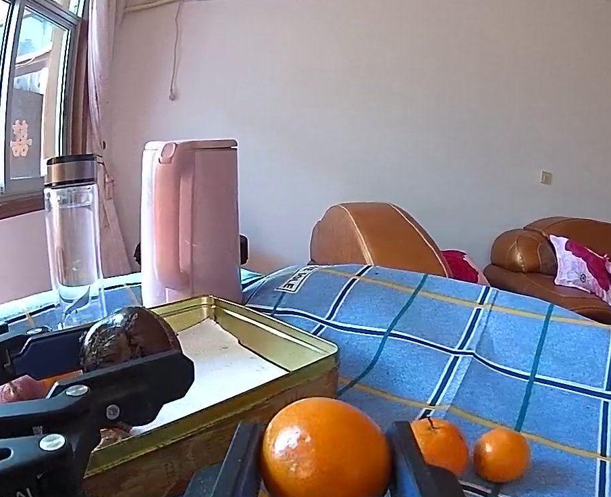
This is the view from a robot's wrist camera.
How far away does the spot at pixel (357, 161) sit from the point where this was shot in cm? 255.5 centimeters
Which lies at the greater depth: the spot at pixel (154, 214) or the spot at pixel (223, 239)? the spot at pixel (223, 239)
Let me know the depth of the spot at pixel (258, 29). Give it in cm. 236.7 centimeters
Tell me if the spot at pixel (106, 356) is beyond 6 centimeters from the camera. yes
Please compare the spot at pixel (248, 298) and the spot at pixel (350, 361) and say which is nearer to the camera. the spot at pixel (350, 361)
